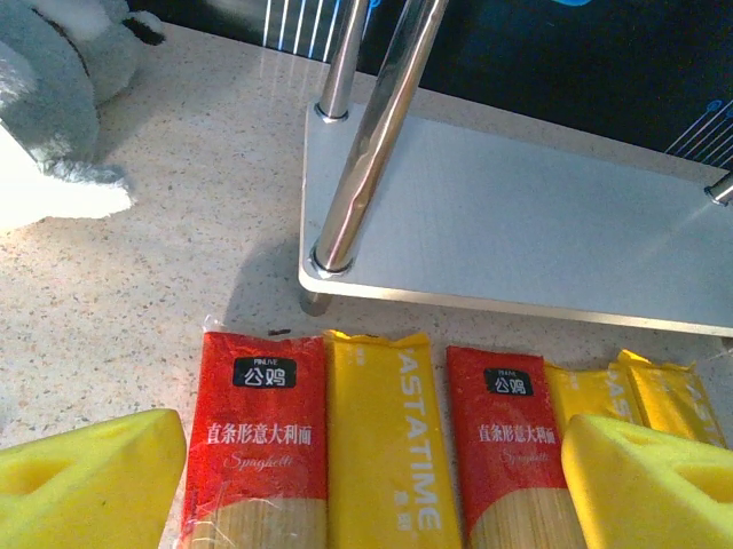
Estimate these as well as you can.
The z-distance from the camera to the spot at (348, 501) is 27 cm.
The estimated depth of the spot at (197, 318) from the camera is 32 cm.
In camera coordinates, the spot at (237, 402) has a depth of 27 cm.
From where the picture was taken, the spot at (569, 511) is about 29 cm away.
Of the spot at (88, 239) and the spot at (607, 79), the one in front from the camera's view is the spot at (88, 239).
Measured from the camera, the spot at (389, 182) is 37 cm away.
